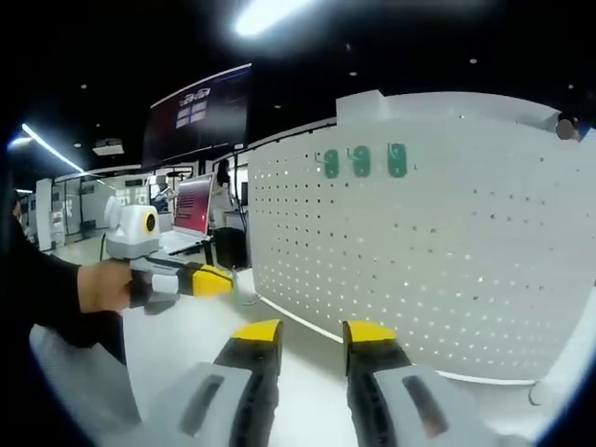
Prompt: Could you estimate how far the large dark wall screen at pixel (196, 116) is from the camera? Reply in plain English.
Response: It's 566 mm away.

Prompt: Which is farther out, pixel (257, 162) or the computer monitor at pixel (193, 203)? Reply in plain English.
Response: The computer monitor at pixel (193, 203) is deeper.

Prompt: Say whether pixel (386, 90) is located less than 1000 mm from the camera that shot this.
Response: No

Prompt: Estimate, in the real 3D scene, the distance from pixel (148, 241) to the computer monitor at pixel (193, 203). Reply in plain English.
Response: Estimated: 619 mm.

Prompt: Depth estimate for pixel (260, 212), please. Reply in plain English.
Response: Roughly 429 mm from the viewpoint.

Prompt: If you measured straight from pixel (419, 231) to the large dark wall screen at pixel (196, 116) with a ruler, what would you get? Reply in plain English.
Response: It comes to 790 mm.

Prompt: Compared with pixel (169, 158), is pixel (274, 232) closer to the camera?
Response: Yes

